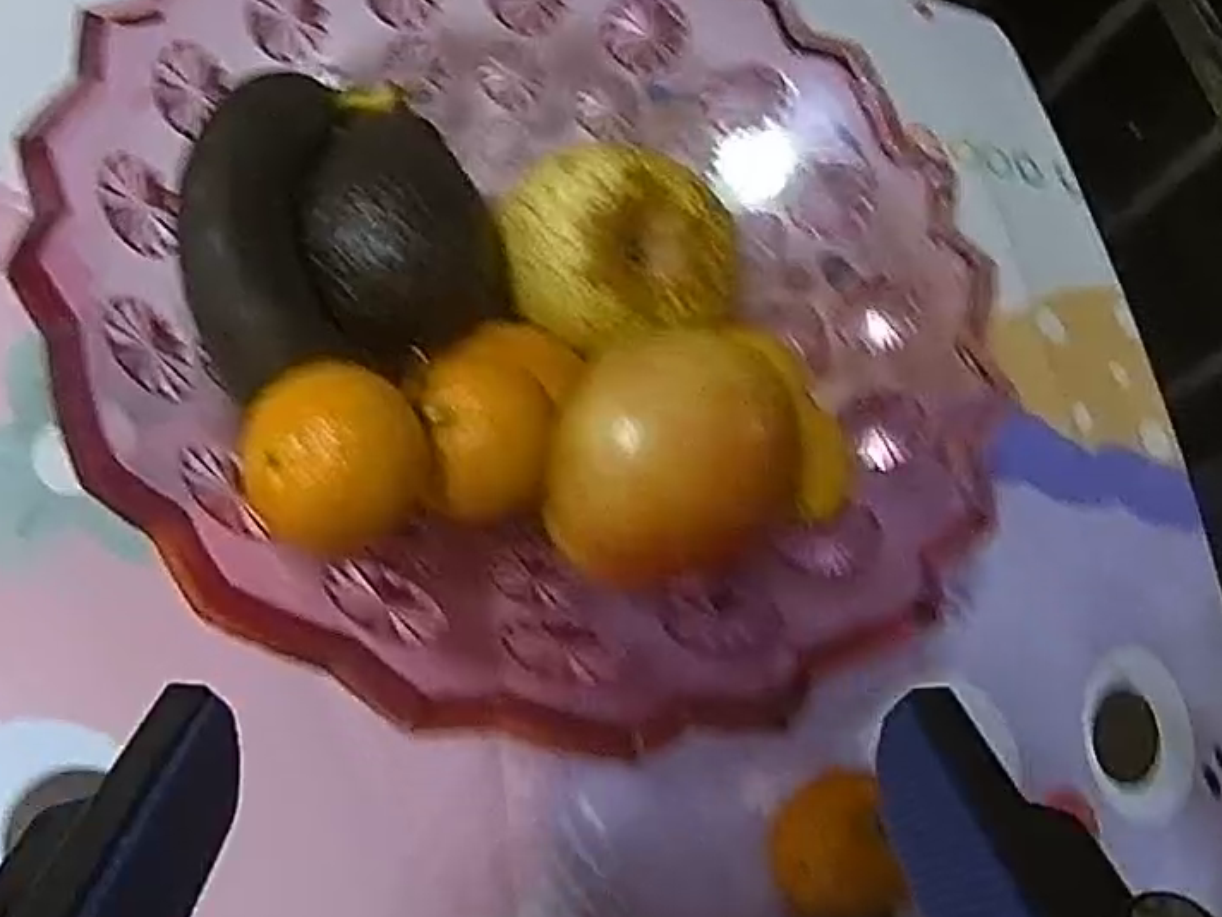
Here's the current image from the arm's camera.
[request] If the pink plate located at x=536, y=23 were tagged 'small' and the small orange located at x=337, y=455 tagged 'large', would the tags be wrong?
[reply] yes
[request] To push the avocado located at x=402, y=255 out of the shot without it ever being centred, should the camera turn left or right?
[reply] right
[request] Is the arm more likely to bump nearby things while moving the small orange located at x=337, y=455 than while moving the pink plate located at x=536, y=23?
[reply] no
